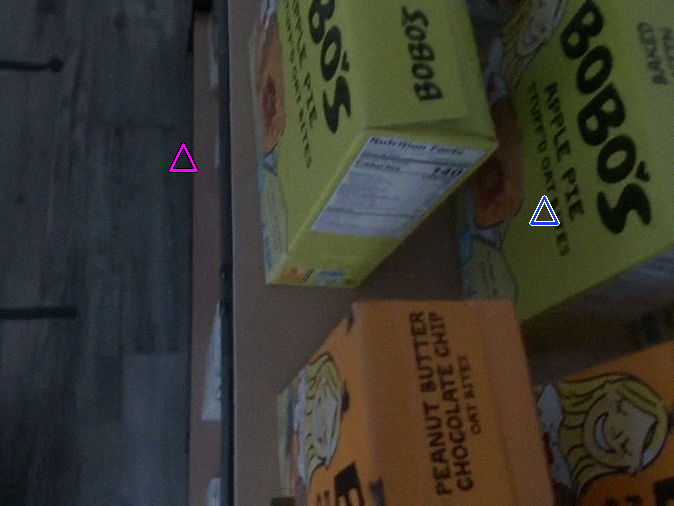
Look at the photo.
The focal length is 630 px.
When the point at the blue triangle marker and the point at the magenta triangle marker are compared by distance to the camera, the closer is the point at the blue triangle marker.
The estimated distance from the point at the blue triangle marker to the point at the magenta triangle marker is 95.1cm.
